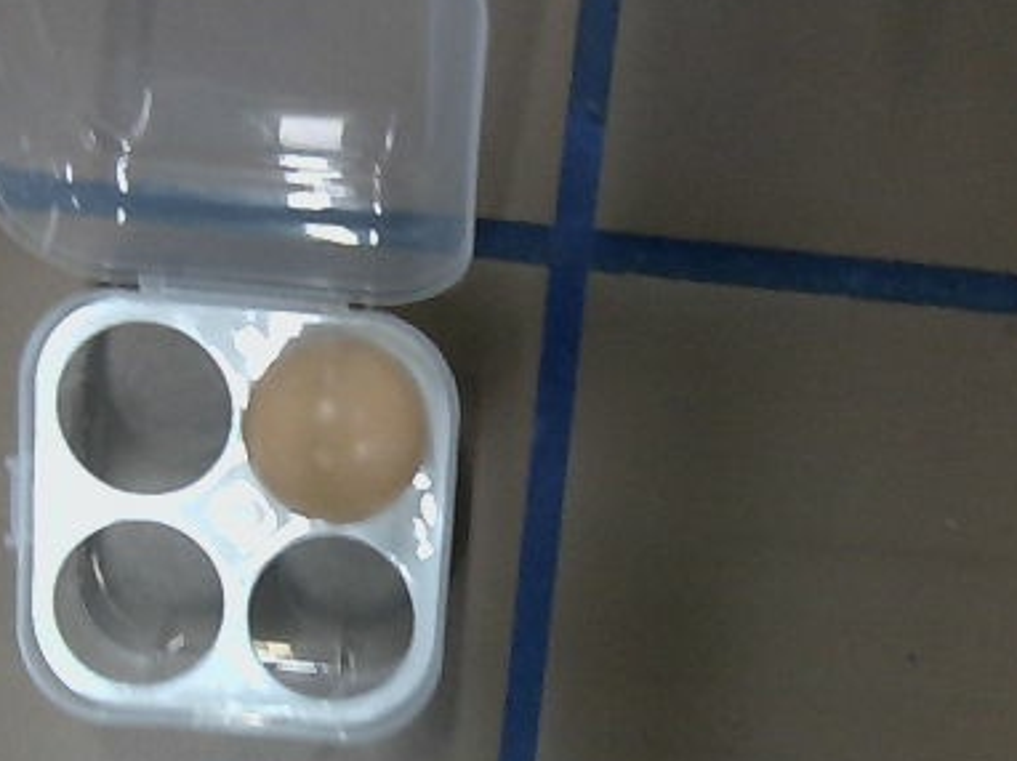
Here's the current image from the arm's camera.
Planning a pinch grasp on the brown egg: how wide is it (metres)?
0.039
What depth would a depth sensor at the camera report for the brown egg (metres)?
0.261
